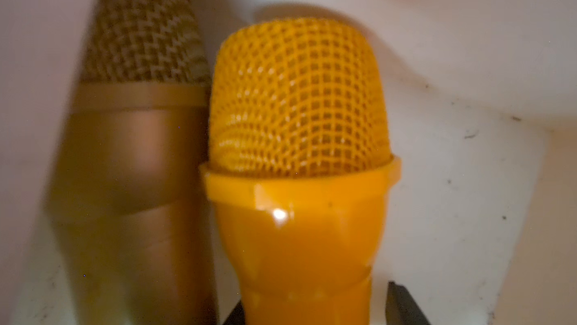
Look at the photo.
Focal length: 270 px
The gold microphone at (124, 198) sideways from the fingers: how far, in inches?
Left 1.8in
